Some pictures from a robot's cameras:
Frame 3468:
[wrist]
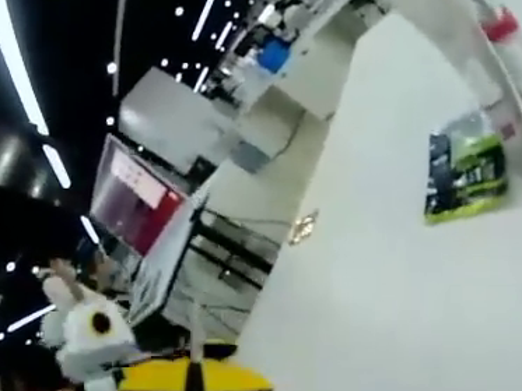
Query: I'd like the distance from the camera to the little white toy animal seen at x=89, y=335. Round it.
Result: 8 inches
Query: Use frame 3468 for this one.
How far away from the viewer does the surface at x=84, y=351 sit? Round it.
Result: 8 inches
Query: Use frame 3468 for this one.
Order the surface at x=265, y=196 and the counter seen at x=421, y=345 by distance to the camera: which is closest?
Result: the counter seen at x=421, y=345
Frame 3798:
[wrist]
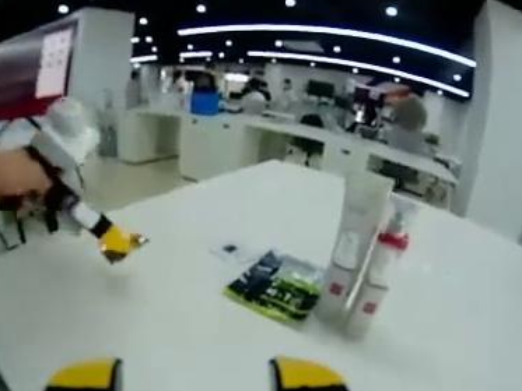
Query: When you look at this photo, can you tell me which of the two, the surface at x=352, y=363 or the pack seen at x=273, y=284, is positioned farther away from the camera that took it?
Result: the pack seen at x=273, y=284
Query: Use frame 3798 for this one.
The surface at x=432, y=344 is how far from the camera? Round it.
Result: 12 inches
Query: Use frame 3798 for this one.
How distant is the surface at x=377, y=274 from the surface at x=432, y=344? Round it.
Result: 6 inches
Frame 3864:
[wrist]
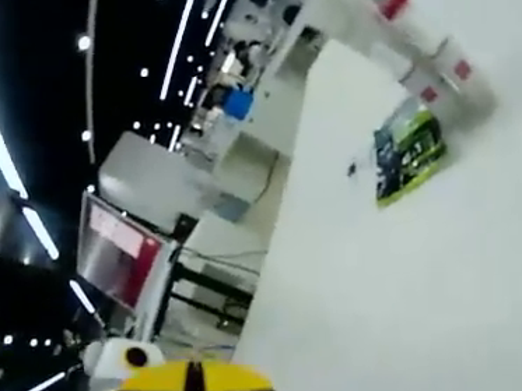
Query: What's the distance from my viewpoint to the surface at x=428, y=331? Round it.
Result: 7 inches
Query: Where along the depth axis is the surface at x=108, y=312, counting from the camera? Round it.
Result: 181 inches
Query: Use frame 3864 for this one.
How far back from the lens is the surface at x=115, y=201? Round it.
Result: 185 inches
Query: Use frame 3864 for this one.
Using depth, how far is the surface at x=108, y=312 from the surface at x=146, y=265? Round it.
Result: 201 inches
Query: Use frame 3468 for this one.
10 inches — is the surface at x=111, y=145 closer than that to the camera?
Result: no
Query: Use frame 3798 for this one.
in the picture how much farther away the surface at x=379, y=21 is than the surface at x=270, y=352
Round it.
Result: 138 inches
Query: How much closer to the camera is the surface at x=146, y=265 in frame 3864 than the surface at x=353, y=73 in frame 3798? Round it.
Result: 194 inches
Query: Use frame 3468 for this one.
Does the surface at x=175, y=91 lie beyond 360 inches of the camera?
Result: no
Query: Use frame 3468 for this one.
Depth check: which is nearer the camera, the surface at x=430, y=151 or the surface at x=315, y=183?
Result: the surface at x=430, y=151
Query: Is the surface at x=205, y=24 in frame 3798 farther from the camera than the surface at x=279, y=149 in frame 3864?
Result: yes
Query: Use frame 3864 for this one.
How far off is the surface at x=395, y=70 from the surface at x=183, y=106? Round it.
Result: 231 inches
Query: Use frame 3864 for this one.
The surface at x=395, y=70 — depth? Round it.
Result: 9 inches
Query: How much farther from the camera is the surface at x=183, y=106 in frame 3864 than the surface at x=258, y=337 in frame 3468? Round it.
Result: 204 inches
